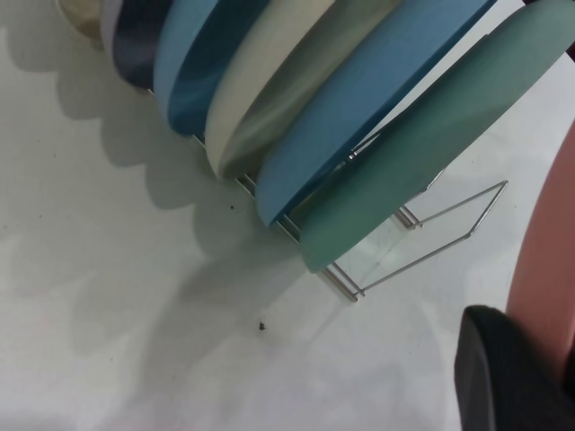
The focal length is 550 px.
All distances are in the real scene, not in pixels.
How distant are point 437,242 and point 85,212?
0.247 m

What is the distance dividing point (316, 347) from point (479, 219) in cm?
18.1

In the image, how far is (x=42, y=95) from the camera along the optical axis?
31.2cm

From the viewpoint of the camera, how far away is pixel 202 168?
34.2cm

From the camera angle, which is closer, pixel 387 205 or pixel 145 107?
pixel 387 205

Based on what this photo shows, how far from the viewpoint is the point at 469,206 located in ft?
1.441

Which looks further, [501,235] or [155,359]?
[501,235]

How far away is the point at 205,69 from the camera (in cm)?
27.3

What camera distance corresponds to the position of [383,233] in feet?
1.281

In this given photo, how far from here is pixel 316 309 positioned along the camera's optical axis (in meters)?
0.346

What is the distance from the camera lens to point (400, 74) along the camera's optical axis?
0.213 m

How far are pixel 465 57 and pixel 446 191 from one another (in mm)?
200

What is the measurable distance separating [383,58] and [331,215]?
79mm

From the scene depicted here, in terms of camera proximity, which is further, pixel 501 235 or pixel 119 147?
pixel 501 235

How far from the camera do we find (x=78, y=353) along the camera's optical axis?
10.90 inches

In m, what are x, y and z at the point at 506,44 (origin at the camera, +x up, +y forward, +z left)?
(0.074, 0.230, -0.088)

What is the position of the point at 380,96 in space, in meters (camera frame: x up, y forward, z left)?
(0.049, 0.216, -0.034)

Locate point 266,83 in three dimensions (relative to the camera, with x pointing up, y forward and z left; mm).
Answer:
(56, 223, 11)

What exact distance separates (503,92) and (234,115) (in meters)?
0.112

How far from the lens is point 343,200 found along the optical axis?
0.256 metres

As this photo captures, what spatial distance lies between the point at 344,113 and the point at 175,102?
0.089 m
